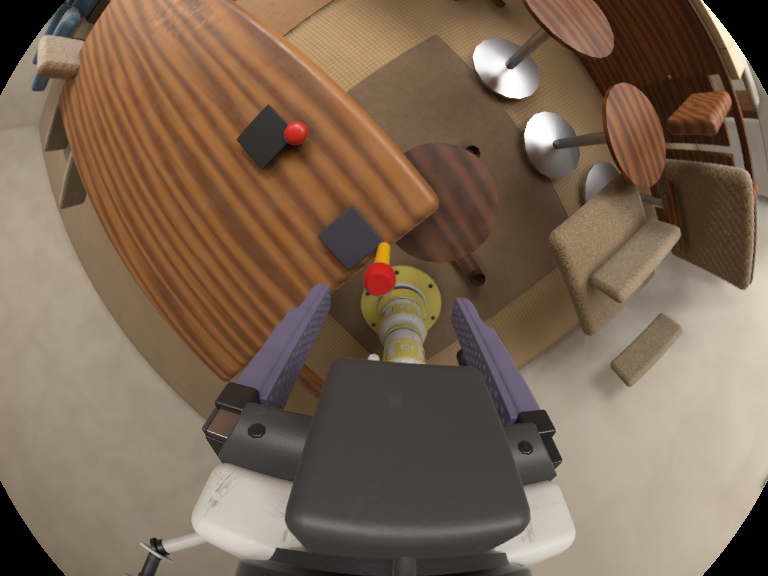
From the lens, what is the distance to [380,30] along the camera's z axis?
829 mm

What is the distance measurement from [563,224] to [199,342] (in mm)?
1189

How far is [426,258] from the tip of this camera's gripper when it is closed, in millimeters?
402

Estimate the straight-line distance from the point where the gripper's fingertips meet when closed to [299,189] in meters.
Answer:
0.38

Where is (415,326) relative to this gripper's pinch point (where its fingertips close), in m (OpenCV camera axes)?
(0.123, 0.147, 0.875)

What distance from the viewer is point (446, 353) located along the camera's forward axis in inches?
59.03

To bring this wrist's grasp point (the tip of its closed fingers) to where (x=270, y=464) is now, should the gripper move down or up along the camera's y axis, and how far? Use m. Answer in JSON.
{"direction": "down", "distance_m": 0.028}

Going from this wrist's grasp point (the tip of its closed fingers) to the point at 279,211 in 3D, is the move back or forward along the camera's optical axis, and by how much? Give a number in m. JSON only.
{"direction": "forward", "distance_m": 0.297}

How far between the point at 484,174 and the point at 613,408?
133.2cm

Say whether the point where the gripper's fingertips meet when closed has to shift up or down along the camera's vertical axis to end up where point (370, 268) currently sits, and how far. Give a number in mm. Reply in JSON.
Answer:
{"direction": "up", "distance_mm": 30}

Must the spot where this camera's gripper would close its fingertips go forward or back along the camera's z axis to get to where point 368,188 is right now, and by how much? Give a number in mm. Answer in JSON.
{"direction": "forward", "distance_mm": 278}

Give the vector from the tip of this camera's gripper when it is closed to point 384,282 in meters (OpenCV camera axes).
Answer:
(-0.005, -0.015, 0.098)

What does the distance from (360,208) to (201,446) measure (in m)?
2.73

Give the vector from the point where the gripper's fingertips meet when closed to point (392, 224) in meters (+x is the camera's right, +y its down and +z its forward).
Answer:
(0.010, -0.128, 0.302)

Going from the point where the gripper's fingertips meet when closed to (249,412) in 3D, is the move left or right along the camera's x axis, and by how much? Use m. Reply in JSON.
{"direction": "left", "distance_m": 0.040}

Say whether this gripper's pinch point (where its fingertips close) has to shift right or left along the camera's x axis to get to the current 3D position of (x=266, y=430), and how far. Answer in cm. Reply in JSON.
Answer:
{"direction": "left", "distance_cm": 3.4}

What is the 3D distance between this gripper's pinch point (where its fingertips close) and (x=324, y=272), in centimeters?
36.7

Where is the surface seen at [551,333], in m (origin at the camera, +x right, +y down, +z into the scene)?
(1.096, 0.298, 1.432)

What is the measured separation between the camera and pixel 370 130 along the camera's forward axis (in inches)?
15.97

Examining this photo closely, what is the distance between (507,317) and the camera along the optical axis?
4.576ft
